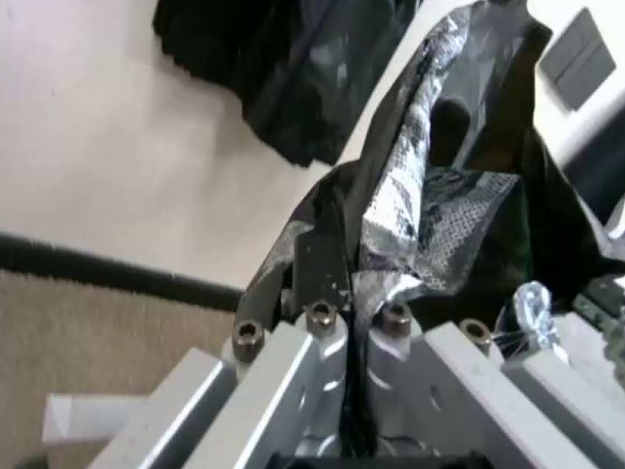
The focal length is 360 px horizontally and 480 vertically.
Between the spot at pixel (125, 28) and the spot at pixel (241, 142), the lens is nearest to the spot at pixel (125, 28).
The picture puts the spot at pixel (45, 457) at a depth of 18.6 inches.
A straight line from the spot at pixel (45, 457) to the spot at pixel (13, 95) would be 13.9 inches long.
The scene depth at the spot at pixel (288, 180) is 24.6 inches.
